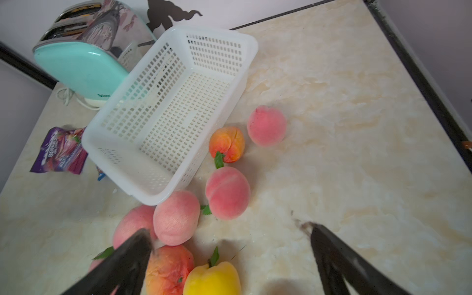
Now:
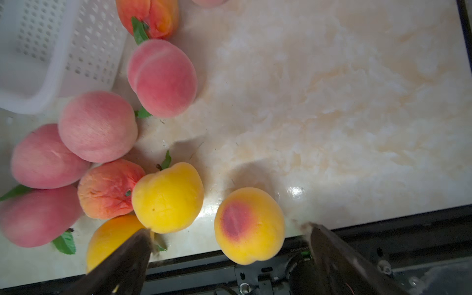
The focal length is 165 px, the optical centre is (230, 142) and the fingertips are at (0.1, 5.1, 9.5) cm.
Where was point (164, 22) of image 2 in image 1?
[235, 156]
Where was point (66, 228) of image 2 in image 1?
out of view
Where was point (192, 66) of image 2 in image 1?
[249, 187]
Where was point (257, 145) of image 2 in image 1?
[293, 263]
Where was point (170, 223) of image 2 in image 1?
out of view
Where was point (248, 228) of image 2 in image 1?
out of view
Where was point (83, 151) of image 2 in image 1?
[163, 234]
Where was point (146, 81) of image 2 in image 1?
[218, 196]
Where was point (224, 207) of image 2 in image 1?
out of view
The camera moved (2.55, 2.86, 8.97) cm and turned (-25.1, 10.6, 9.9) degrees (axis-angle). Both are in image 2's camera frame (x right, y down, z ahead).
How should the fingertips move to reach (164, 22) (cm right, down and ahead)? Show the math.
Same point in image 1: (235, 156)
Lens distortion: small, but non-square pixels can throw off triangulation
Estimated depth ≈ 19.6 cm
Right of the camera ≈ -7.8 cm
Down from the camera ≈ -13.2 cm
From the fingertips = (right, down, depth) - fingertips = (-7.8, -13.2, 19.6) - (0.1, 5.1, 9.5) = (-7.9, -18.3, 10.1) cm
Between the fingers? no
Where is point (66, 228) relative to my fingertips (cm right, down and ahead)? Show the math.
Same point in image 1: out of view, so can't triangulate
Estimated depth ≈ 22.5 cm
Right of the camera ≈ -22.4 cm
Down from the camera ≈ 11.0 cm
From the fingertips = (right, down, depth) - fingertips = (-22.4, 11.0, 22.5) - (0.1, 5.1, 9.5) = (-22.5, 5.9, 13.0) cm
Between the fingers? no
